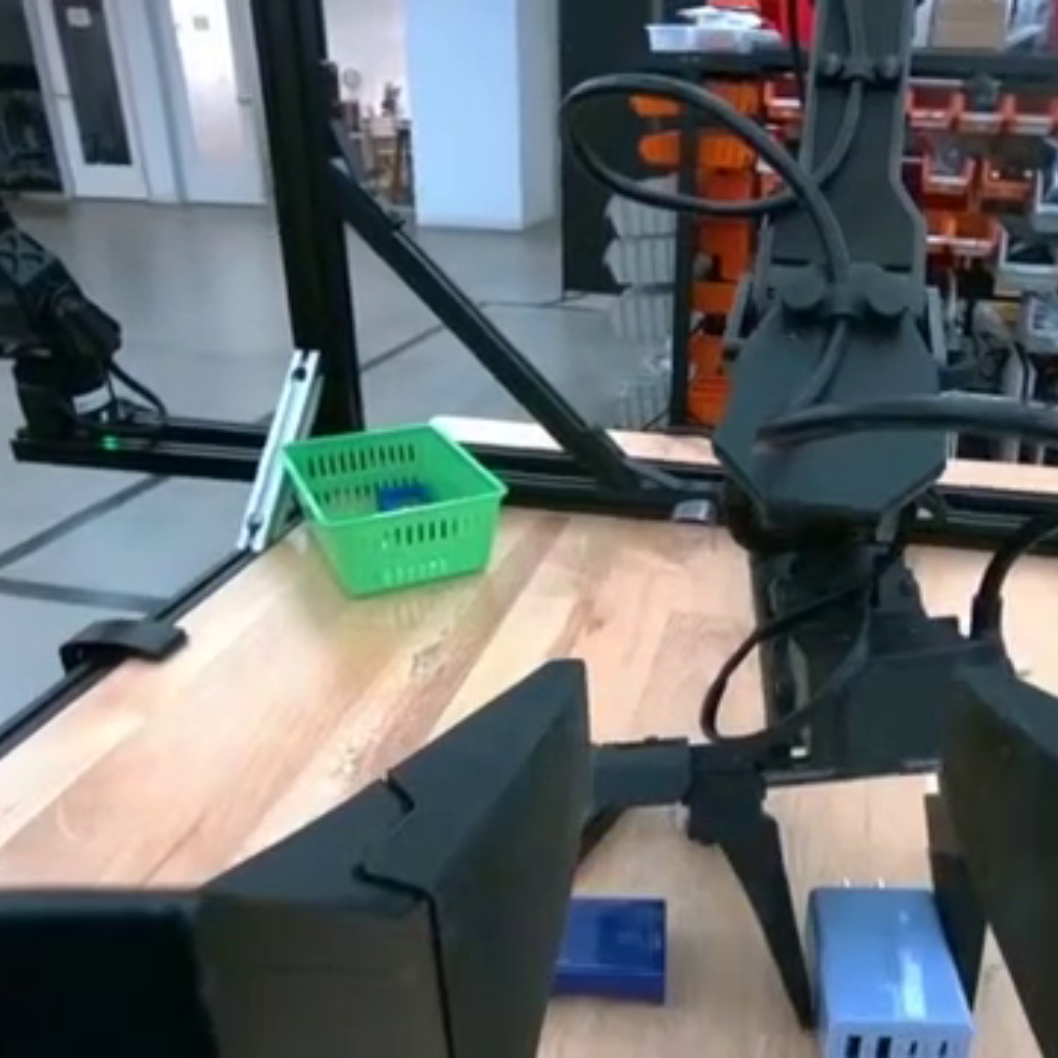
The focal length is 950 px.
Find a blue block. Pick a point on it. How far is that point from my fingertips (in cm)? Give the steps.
Where the fingertips would meet: at (762, 697), depth: about 10.9 cm
Blue block: at (889, 994), depth: about 29.6 cm
Forward = object depth - fingertip depth = 29.6 - 10.9 = 18.7 cm
Right of the fingertips: about 5.8 cm
Down from the fingertips: about 12.5 cm
Total distance = sqrt(forward^2 + right^2 + down^2) = sqrt(18.7^2 + 5.8^2 + 12.5^2) = 23.2 cm
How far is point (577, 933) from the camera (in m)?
0.330
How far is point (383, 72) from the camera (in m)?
5.068
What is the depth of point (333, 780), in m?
0.425
